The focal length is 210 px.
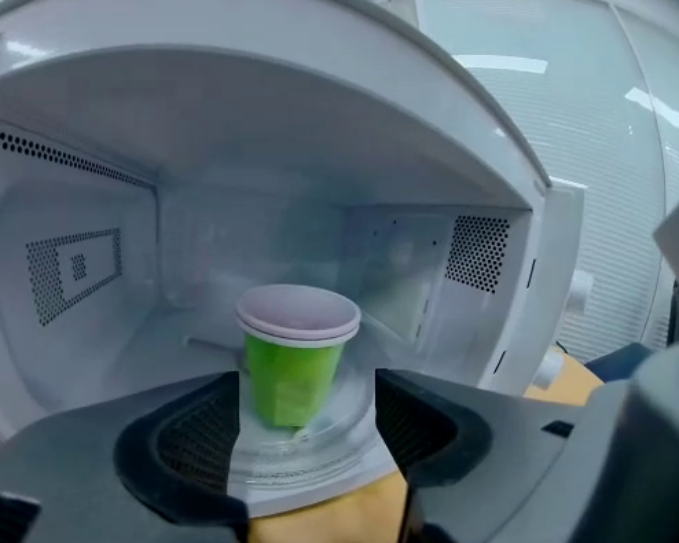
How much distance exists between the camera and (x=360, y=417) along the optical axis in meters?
0.146

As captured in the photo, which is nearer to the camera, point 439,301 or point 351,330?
point 351,330

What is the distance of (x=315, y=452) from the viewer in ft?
0.382

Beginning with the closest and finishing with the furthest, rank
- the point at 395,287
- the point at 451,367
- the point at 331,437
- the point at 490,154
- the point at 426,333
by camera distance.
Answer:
the point at 490,154
the point at 331,437
the point at 451,367
the point at 426,333
the point at 395,287

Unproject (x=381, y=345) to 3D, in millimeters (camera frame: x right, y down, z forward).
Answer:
(53, 92, 251)

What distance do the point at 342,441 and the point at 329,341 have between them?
0.092 meters

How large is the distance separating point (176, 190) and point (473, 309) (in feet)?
1.243

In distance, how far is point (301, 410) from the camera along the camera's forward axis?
119 millimetres

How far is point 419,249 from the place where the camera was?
21.4cm

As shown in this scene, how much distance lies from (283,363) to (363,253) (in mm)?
225

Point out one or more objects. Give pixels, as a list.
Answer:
- green cup [294,370]
- glass turntable [330,457]

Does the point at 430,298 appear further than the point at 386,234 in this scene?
No

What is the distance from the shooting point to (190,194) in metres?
0.241

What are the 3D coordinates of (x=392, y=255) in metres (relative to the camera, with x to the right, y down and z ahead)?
(0.064, -0.020, 0.249)

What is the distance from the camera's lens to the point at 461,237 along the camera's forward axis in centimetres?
17.2

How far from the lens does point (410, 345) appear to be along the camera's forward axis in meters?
0.215

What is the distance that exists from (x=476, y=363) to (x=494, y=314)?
4.4 centimetres

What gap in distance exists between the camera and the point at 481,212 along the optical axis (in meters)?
0.154
